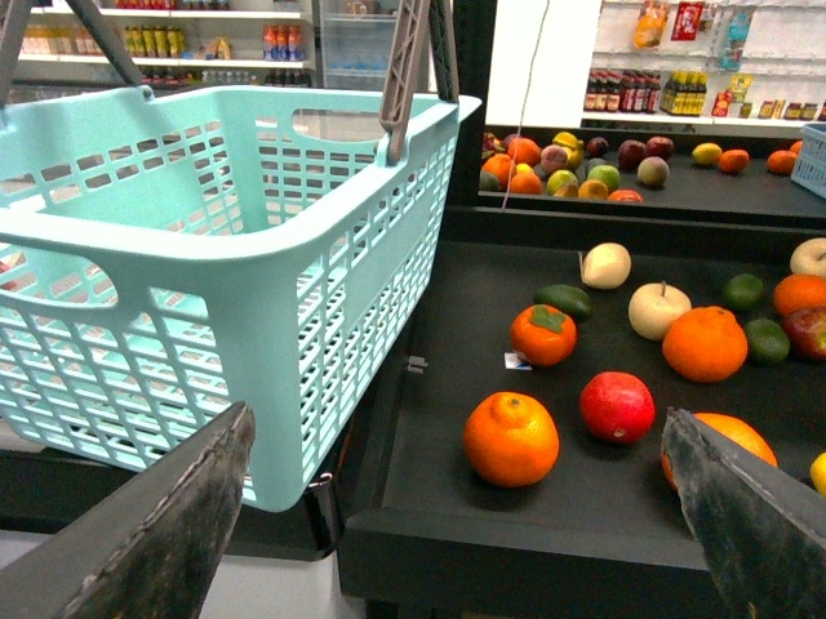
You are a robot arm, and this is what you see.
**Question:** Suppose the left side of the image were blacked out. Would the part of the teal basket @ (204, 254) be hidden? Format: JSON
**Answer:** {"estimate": "yes"}

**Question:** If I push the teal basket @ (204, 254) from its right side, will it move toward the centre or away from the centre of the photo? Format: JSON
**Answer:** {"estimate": "away from the centre"}

